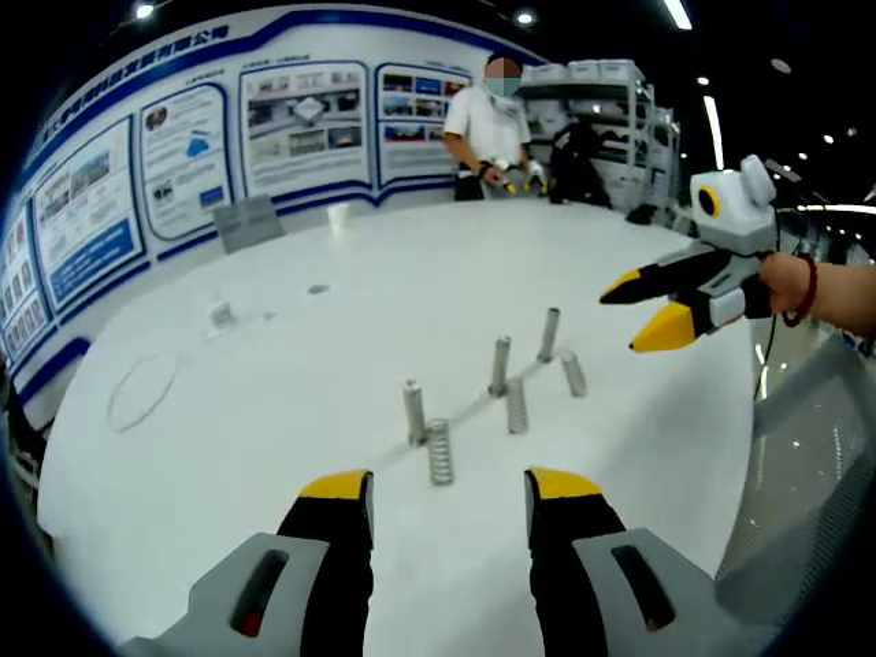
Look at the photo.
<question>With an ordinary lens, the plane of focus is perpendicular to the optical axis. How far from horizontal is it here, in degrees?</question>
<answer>57°</answer>
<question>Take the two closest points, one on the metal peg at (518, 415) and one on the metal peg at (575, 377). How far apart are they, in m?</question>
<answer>0.046 metres</answer>
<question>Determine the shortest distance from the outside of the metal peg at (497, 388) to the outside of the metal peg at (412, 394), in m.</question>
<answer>0.071 metres</answer>
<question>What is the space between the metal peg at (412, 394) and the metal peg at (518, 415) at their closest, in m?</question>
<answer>0.065 metres</answer>
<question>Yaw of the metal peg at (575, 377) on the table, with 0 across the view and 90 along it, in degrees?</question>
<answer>85°</answer>
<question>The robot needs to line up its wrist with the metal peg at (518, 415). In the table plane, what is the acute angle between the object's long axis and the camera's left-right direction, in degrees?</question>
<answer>81°</answer>
